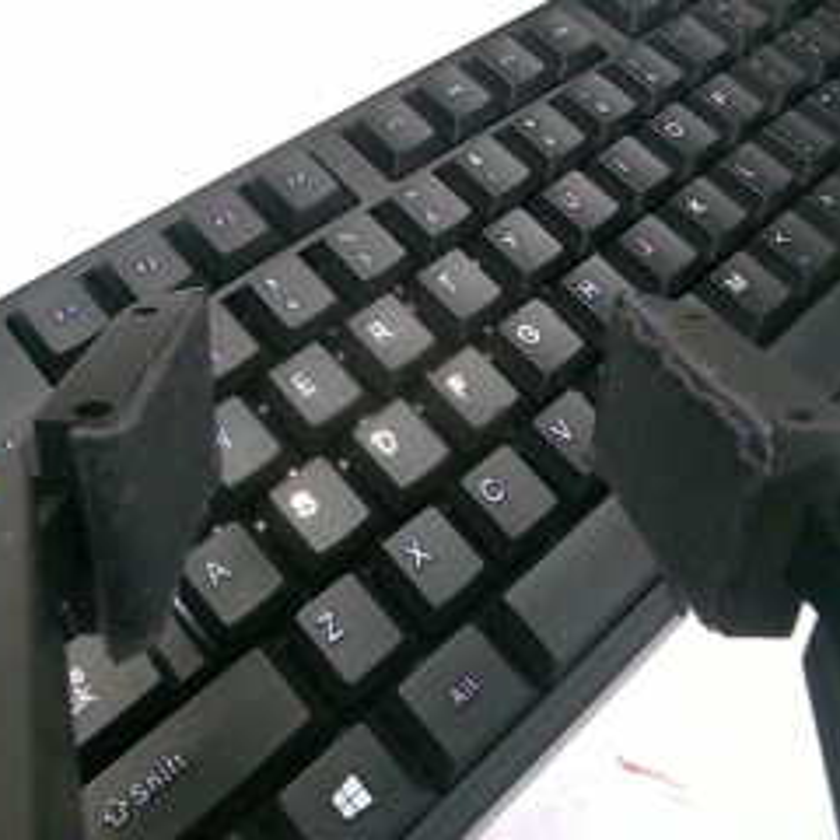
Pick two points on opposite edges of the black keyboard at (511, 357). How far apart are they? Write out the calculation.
Actual size ~ 12.9 cm
Edges: (368, 99), (661, 628)
Size in pixels = sqrt((661 - 368)**2 + (628 - 99)**2) = 605 px
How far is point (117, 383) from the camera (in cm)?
8.2
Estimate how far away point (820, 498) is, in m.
0.07
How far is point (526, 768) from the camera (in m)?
0.12
